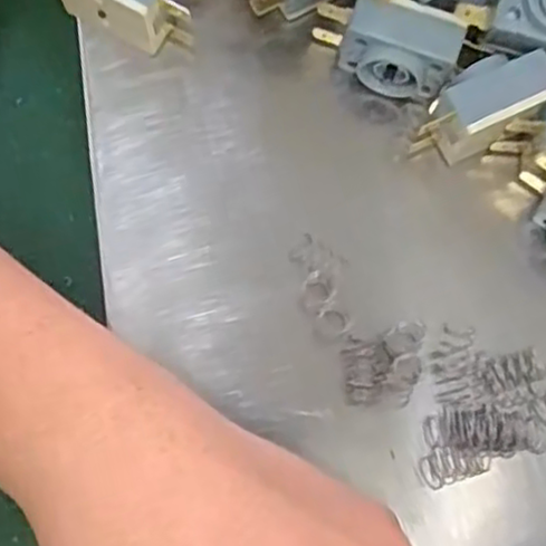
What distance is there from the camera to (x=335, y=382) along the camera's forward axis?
0.24m

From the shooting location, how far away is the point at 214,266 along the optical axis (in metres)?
0.25

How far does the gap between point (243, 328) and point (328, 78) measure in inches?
3.70

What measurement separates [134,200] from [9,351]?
7.8 centimetres

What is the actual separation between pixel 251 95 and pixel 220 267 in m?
0.06

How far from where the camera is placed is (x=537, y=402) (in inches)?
9.55

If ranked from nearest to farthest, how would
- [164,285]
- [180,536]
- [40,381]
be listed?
[180,536], [40,381], [164,285]

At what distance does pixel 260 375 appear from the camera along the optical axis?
245 millimetres

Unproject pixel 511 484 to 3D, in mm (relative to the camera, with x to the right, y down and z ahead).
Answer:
(79, 70, 255)

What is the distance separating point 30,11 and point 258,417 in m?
0.17

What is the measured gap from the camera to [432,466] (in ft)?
0.78

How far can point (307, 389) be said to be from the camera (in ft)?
0.80

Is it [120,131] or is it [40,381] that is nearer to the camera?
[40,381]

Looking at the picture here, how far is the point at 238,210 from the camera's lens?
10.16 inches

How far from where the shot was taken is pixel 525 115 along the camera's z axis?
250 mm

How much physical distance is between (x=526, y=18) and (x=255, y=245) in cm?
11.1

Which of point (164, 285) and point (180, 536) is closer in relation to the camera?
point (180, 536)

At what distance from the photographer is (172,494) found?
0.18 metres

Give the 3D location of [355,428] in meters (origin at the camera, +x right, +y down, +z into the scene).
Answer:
(0.026, 0.049, 0.243)

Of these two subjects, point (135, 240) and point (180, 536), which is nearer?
point (180, 536)

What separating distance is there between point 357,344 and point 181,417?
64 mm

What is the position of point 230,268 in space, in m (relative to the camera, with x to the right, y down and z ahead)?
(-0.014, -0.001, 0.253)

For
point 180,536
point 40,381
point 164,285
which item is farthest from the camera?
point 164,285
